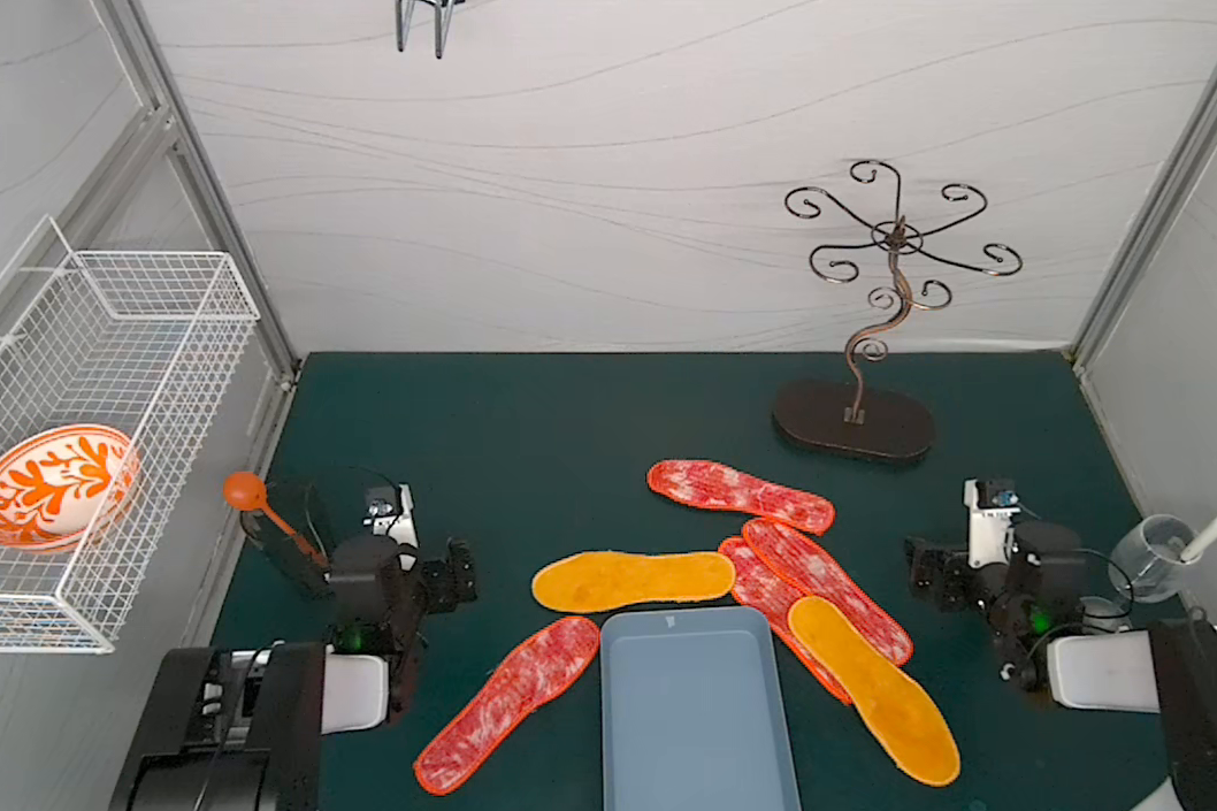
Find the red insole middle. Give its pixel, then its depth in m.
(813, 573), 1.002 m
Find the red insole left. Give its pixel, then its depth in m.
(561, 651), 0.939 m
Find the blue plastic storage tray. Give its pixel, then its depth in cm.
(698, 780), 85.0 cm
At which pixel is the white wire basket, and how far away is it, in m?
(23, 502), 0.659 m
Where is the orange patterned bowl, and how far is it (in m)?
(52, 488), 0.676 m
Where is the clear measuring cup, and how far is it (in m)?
(1158, 558), 0.817 m
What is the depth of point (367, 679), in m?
0.67
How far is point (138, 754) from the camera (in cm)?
47.1
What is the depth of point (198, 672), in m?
0.50
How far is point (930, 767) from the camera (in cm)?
86.1
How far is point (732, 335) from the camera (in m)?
1.25
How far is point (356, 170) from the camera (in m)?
1.03
